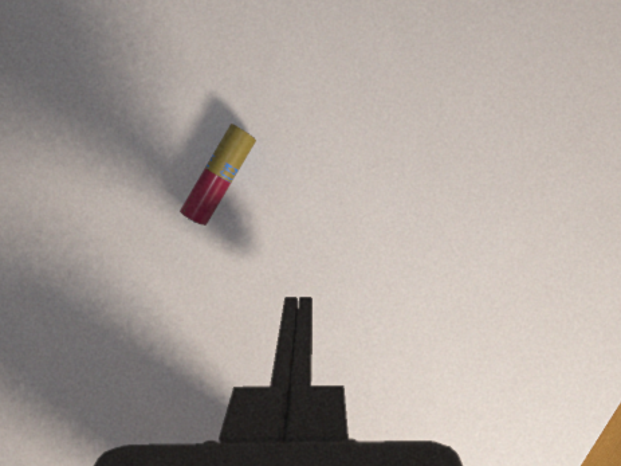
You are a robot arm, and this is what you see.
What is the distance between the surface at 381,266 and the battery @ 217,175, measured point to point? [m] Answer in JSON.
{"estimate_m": 0.102}
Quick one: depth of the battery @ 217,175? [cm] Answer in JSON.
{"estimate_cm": 16.2}
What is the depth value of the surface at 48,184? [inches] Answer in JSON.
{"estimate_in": 6.6}
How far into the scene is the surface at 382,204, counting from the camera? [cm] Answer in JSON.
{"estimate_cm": 18.8}
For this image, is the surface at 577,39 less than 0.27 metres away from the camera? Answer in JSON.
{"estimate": true}
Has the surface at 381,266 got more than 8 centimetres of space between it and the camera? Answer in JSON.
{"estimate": true}
